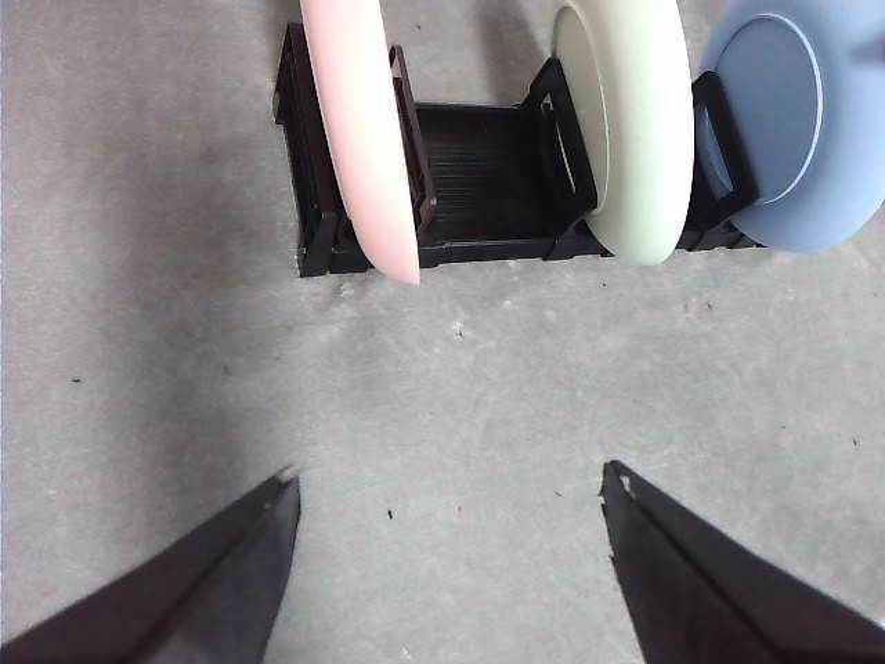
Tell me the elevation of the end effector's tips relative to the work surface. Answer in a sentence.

To bring its tips level with the work surface, the hand must descend 0.247 m.

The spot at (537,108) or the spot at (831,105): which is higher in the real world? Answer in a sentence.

The one that's higher is the spot at (831,105).

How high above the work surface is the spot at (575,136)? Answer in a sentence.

The spot at (575,136) is 0.081 m above the work surface.

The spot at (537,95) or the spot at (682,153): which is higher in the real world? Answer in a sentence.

The one that's higher is the spot at (682,153).

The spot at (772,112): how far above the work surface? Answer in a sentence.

The spot at (772,112) is 0.114 m above the work surface.

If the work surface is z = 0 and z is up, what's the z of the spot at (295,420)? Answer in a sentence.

Measured up from the work surface, the spot at (295,420) is at 0.000 m.

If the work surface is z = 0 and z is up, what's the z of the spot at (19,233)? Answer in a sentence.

Relative to the work surface, the height of the spot at (19,233) is 0.000 m.

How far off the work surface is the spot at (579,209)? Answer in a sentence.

Relative to the work surface, the height of the spot at (579,209) is 0.064 m.

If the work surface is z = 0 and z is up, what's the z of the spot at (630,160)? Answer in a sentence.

The spot at (630,160) is 0.137 m above the work surface.

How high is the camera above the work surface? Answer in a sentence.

The lens's height over the work surface is 0.365 m.

